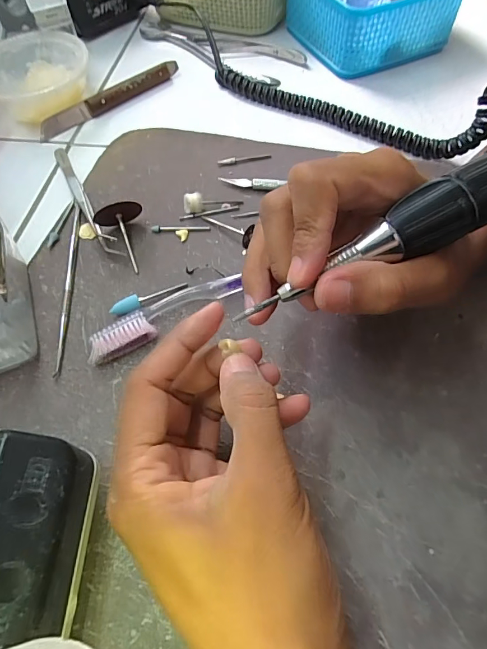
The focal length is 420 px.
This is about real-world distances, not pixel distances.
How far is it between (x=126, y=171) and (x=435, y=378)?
0.871 feet

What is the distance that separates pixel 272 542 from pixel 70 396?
6.01 inches

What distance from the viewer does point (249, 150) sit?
0.333m

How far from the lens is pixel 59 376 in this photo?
9.80 inches

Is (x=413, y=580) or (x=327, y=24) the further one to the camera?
(x=327, y=24)

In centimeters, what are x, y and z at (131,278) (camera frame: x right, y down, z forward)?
(-7.5, -3.3, 27.9)

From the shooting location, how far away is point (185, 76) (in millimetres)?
394

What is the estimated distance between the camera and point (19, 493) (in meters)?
0.164

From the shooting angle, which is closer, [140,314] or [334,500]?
[334,500]

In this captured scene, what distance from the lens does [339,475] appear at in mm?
221

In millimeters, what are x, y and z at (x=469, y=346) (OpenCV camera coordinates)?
(129, 10, 250)

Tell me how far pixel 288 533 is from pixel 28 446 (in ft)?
0.342

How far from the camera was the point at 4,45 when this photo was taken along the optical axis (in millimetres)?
362

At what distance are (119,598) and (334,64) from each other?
430 millimetres

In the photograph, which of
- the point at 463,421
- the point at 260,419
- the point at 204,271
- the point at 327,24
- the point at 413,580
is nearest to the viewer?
the point at 260,419

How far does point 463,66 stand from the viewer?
15.13 inches

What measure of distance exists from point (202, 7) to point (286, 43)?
0.099 meters

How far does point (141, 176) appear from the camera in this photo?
1.060ft

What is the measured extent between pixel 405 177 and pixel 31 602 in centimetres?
21.2

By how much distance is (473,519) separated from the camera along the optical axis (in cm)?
21.2

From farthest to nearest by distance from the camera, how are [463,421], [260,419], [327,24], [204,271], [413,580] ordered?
1. [327,24]
2. [204,271]
3. [463,421]
4. [413,580]
5. [260,419]

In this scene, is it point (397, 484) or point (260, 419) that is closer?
point (260, 419)

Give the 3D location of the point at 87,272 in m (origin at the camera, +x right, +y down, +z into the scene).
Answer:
(-0.106, -0.036, 0.282)
